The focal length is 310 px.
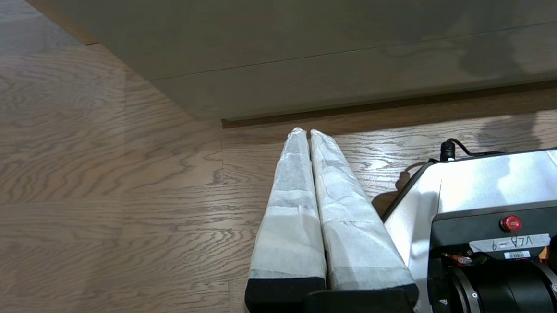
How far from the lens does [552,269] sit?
548mm

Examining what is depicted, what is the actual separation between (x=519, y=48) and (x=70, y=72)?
1244mm

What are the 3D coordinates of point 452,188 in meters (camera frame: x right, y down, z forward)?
(0.323, 0.060, 0.571)

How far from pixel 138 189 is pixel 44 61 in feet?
1.936

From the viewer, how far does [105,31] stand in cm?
42.4

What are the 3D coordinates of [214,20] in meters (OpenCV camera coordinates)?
(-0.086, -0.187, 0.429)

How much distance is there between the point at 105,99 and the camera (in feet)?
3.292

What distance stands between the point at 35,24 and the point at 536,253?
5.172 feet

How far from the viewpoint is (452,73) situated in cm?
66.0

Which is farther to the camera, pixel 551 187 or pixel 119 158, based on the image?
pixel 119 158

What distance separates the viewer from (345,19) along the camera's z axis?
451 mm

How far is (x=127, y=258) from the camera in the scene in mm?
894

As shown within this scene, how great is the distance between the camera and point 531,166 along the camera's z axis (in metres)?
0.560

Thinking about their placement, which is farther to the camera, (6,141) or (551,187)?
(6,141)

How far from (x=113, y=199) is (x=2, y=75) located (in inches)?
25.00

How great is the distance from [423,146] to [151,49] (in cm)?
71.6

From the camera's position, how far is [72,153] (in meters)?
0.979

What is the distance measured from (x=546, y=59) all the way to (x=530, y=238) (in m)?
0.374

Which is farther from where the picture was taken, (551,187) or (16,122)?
(16,122)

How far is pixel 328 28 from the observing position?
46.8cm

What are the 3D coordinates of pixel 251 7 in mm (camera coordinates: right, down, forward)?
(-35, -195, 409)
